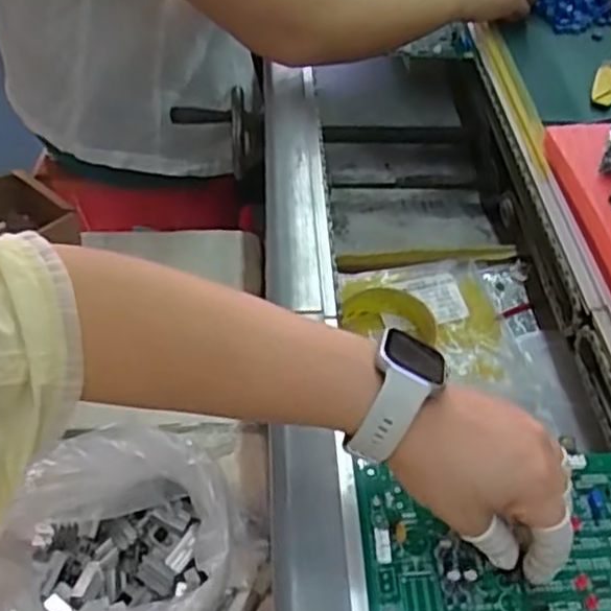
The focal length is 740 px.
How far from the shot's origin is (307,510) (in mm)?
429

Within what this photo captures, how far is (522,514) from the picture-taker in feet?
1.19

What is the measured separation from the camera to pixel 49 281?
0.35 meters

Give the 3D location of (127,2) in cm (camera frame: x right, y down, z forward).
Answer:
(-18.3, -31.2, 74.4)

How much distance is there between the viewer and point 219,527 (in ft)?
1.73

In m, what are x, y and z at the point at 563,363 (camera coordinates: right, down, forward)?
(0.215, 0.048, 0.612)

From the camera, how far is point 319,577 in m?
0.41

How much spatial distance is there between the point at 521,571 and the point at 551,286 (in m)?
0.28

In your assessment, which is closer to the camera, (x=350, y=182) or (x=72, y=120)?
(x=350, y=182)

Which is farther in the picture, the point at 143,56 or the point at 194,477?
the point at 143,56

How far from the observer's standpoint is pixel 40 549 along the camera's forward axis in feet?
1.84

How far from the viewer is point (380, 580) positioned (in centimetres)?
41.0

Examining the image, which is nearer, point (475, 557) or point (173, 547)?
point (475, 557)

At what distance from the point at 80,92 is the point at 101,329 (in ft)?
1.80

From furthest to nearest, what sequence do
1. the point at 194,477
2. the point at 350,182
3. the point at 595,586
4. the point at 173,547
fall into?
1. the point at 350,182
2. the point at 173,547
3. the point at 194,477
4. the point at 595,586

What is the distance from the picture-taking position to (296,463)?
447 mm

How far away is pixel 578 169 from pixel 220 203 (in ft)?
2.37

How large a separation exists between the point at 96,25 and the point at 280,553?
618 mm

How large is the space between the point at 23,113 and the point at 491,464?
0.74 meters

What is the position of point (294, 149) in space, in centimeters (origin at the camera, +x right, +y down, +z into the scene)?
(-1.0, -13.8, 64.3)

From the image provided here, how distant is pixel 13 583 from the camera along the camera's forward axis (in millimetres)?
511

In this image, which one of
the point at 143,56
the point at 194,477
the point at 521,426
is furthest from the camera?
the point at 143,56

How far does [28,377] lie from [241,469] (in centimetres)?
38.6
